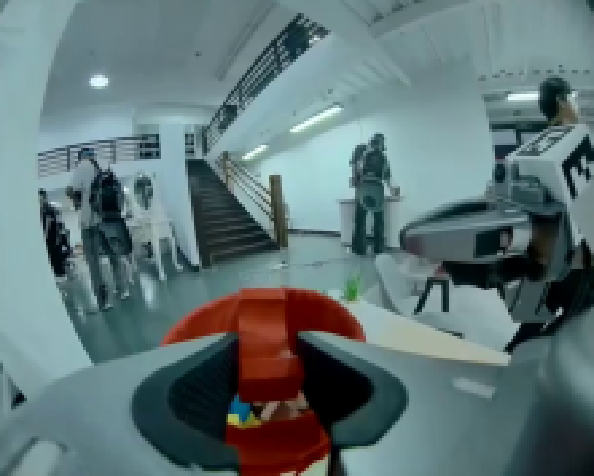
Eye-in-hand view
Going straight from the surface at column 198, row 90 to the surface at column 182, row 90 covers 0.53 meters.
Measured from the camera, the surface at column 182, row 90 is 4.28 meters away.
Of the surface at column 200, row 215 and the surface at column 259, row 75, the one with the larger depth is the surface at column 259, row 75.
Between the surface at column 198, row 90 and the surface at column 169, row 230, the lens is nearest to the surface at column 169, row 230.
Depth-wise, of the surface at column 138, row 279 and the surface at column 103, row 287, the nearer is the surface at column 103, row 287.
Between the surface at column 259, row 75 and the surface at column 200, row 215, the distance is 3.26 meters.
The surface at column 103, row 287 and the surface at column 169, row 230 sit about 1.13 meters from each other.
